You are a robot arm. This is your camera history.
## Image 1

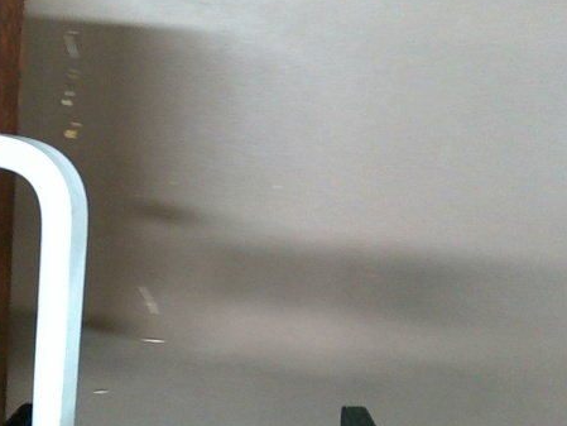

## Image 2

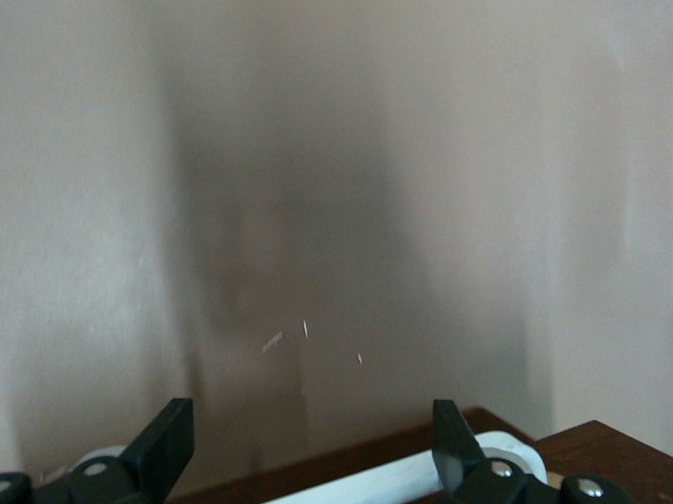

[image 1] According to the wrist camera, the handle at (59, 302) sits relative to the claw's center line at 4.8 centimeters up.
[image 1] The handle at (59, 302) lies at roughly 12.2 centimeters from the camera.
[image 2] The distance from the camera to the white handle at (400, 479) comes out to 18.8 centimeters.
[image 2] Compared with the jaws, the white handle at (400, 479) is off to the right.
